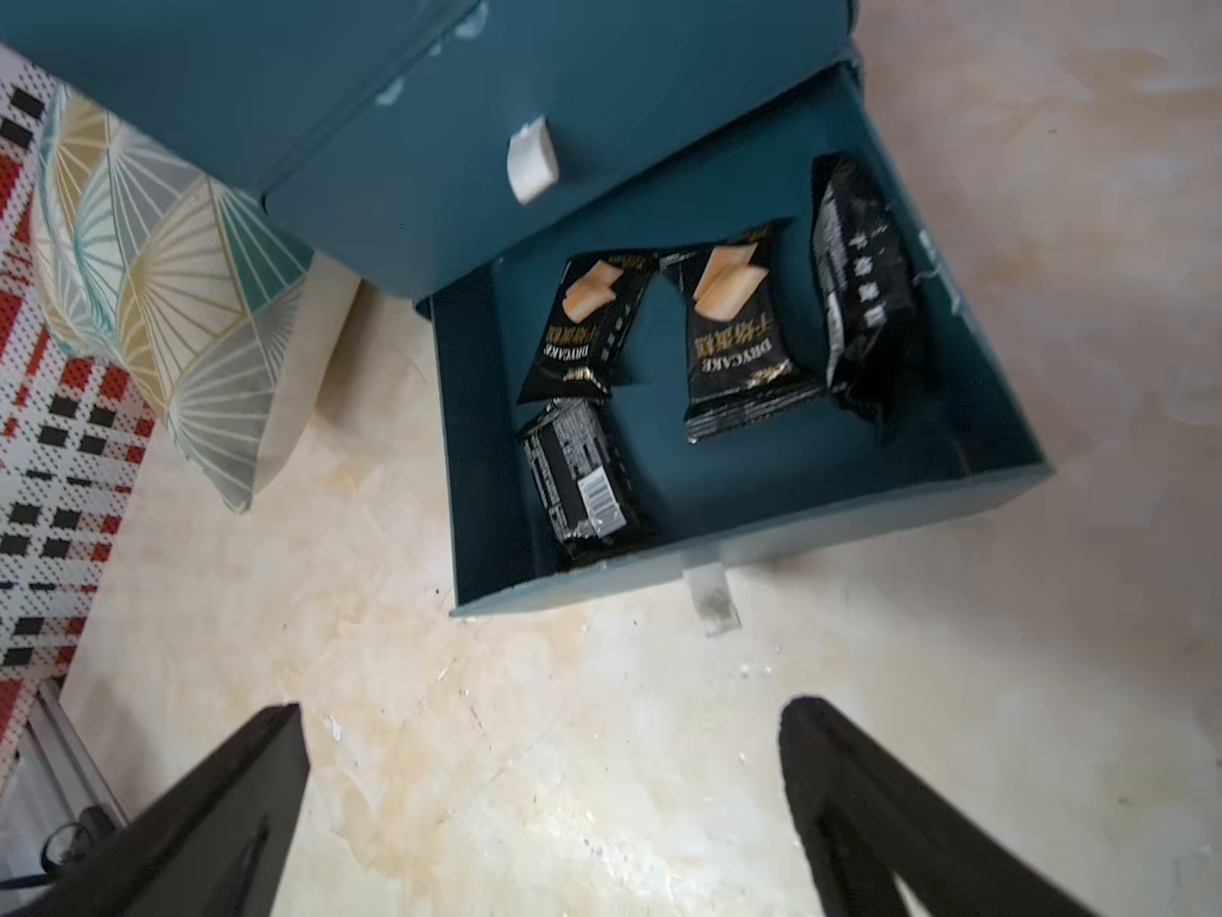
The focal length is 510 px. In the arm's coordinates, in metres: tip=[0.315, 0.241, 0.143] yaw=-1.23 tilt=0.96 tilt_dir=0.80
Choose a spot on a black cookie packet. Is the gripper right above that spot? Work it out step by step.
Black cookie packet: at (605, 278)
Where the gripper would land: (720, 701)
Error right in the picture ≈ -0.026 m
Error up in the picture ≈ 0.176 m
Picture right, in the arm's axes = (cos(yaw), sin(yaw)) = (cos(-1.23), sin(-1.23)) = (0.334, -0.942)
Picture up, in the arm's axes = (-sin(yaw), cos(yaw)) = (0.942, 0.334)
Move = error right · picture right + error up · picture up = -0.026 · (0.334, -0.942) + 0.176 · (0.942, 0.334) = (0.157, 0.083) m
New position = tip + move = (0.315, 0.241) + (0.157, 0.083) = (0.472, 0.324) m
Length of the move = √(0.157² + 0.083²) = 0.178 m
Lined up (within 0.02 m)? 0.178 ≥ 0.02, so no
